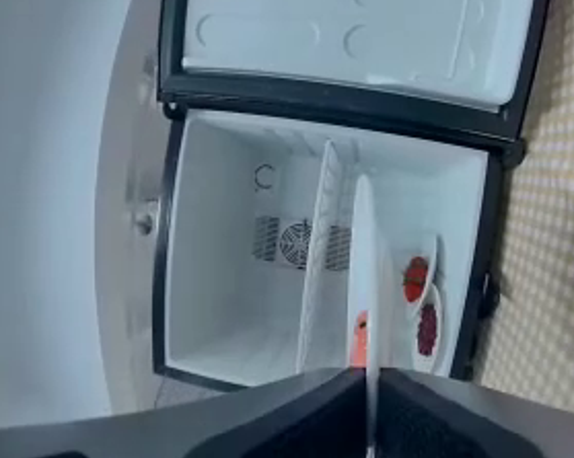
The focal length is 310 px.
### Give me the range from the camera to pixel (190, 364). (Unit: cm) Leave out the unit.
47.0

### Find the distance between pixel (354, 89) and the camera. (Unit: cm) Leave out the unit.
32.2

### Work out how far pixel (529, 116) is from the camera's viewpoint. (Unit: cm) Leave out the unit.
30.4

### Depth reading at pixel (521, 222)? (Unit: cm) Leave out the unit.
31.9

### Taking depth into account, what's the distance between pixel (521, 222) and pixel (418, 11)? (Unit: cm) Leave out the unit.
28.6

### Estimate how far from the lens pixel (418, 11) is. (Unit: cm) Leave out the unit.
26.8

